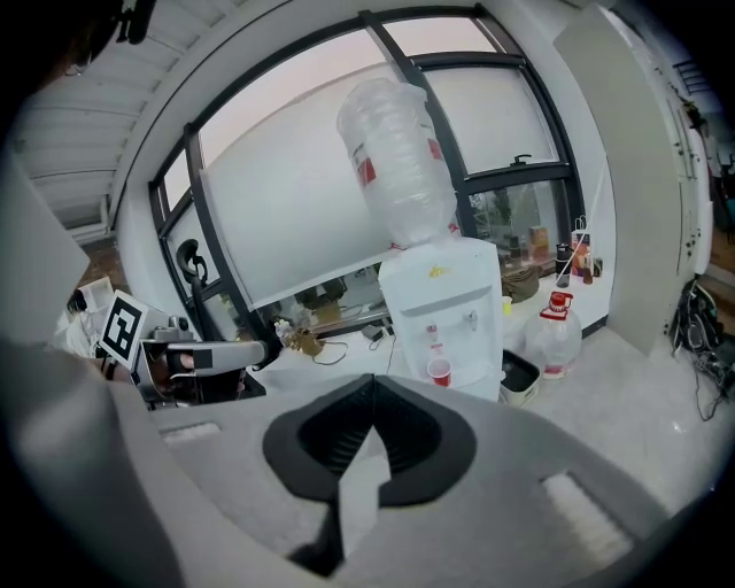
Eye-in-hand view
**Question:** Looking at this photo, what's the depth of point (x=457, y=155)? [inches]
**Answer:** 29.2 in.

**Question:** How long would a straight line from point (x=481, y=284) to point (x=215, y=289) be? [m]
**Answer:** 1.869 m.

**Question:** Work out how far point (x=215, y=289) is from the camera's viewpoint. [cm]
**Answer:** 124.4 cm.

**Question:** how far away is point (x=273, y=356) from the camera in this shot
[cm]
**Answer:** 118.1 cm.

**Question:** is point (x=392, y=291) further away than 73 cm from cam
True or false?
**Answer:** False.

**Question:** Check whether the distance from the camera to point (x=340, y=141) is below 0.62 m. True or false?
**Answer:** False.

